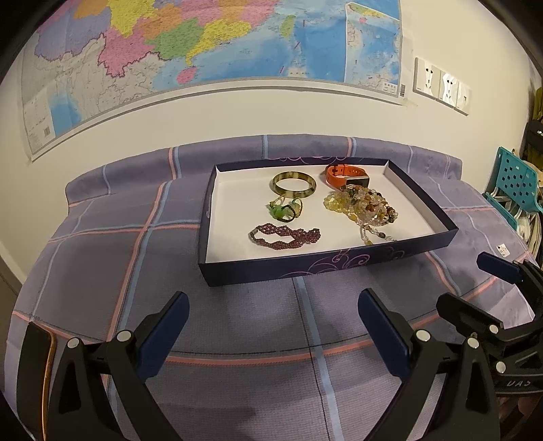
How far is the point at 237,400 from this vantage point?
0.105 meters

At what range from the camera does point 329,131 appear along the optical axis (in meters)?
0.362

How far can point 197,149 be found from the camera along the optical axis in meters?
0.336

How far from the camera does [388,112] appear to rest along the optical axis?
338 mm

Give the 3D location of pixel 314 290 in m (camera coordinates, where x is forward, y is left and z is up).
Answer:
(0.174, -0.037, -0.049)

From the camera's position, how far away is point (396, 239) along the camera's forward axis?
0.708 ft

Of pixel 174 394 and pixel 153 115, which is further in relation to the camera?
pixel 153 115

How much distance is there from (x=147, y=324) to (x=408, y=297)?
0.673ft

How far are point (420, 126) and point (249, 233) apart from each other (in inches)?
18.94

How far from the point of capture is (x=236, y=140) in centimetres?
34.6

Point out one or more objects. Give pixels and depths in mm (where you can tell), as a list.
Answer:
- orange watch (342,175)
- dark blue tray (326,268): 182 mm
- green-brown bangle (293,185)
- maroon beaded bracelet (284,235)

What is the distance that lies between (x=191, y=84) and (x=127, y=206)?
23.1 cm

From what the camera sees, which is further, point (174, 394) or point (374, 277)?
point (374, 277)

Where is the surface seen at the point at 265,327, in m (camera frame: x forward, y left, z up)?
(0.149, 0.005, -0.072)

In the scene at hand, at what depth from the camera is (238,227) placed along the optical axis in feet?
0.757

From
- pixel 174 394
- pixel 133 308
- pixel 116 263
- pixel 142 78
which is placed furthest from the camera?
pixel 142 78

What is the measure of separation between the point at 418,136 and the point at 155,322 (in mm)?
576

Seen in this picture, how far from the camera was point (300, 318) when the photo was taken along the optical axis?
0.508ft
